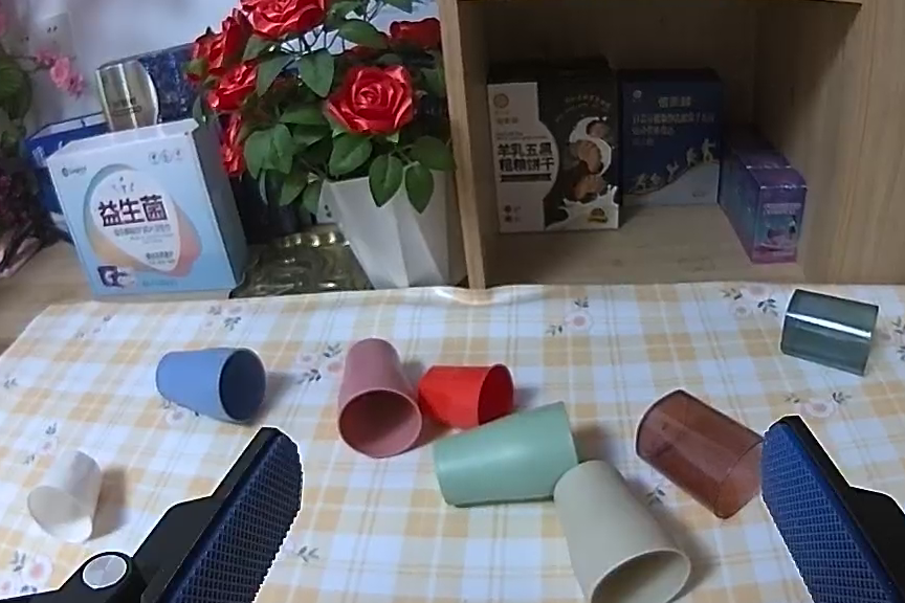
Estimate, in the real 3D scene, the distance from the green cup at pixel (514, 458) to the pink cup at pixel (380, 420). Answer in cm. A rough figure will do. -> 16
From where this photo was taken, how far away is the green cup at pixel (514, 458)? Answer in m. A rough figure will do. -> 0.47
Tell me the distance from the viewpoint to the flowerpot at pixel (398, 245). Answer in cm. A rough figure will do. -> 73
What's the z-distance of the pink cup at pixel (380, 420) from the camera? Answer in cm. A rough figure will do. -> 57
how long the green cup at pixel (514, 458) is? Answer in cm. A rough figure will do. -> 11
